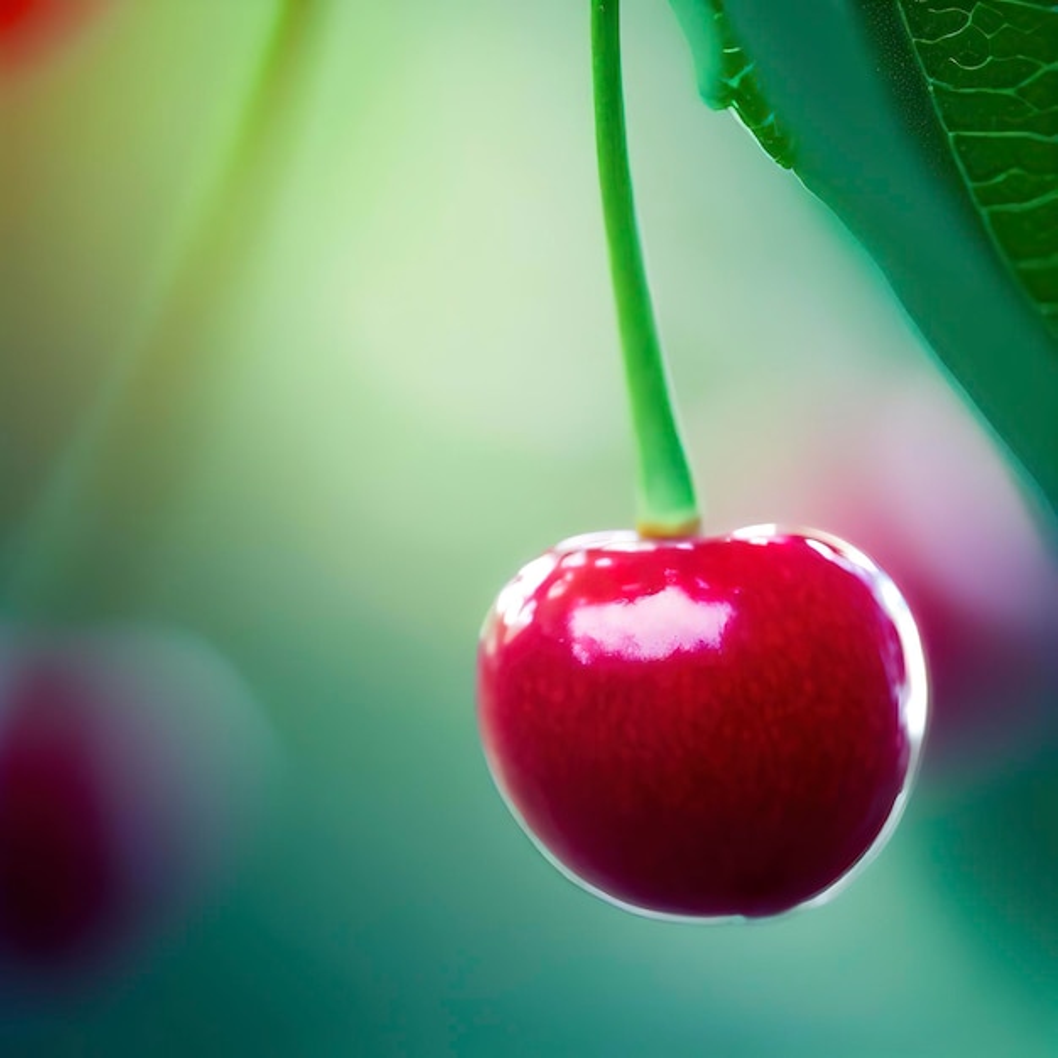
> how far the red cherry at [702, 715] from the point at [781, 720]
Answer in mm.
4 millimeters
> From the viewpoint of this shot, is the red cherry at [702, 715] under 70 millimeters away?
no
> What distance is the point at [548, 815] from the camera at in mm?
101 millimeters
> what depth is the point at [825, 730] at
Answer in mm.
97 millimeters
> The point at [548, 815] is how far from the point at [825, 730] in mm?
15 millimeters
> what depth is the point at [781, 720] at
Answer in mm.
96 millimeters
